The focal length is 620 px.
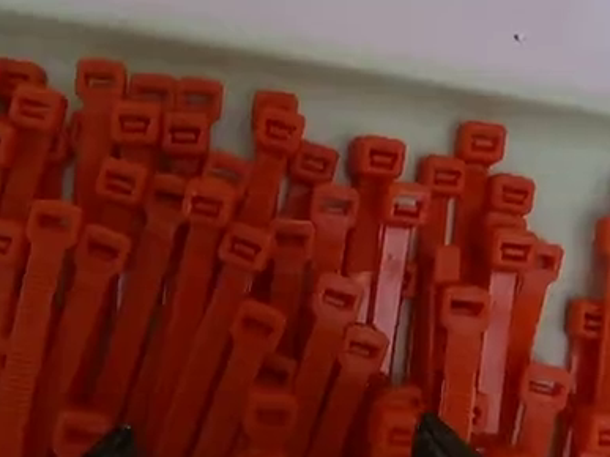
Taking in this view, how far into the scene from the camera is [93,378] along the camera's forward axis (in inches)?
4.57

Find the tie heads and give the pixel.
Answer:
(260, 319)

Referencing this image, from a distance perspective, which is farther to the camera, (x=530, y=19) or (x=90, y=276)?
(x=530, y=19)

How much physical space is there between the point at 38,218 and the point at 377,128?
0.229 feet

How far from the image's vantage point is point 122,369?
4.55 inches

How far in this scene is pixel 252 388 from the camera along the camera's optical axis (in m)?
0.114

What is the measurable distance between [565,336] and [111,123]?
10.5cm

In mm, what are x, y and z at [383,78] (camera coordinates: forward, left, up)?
(128, -16, 31)

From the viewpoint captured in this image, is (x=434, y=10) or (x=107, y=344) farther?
(x=434, y=10)

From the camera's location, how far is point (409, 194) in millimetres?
122

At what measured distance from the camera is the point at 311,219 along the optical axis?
0.123 metres

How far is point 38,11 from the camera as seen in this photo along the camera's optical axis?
118mm

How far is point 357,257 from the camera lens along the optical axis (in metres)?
0.125

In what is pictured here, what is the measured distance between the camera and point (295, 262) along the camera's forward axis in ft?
0.399

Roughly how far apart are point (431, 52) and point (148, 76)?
0.204 ft

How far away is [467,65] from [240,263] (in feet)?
0.227

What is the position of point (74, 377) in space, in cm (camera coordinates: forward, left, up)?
(11.2, 4.3, -2.8)
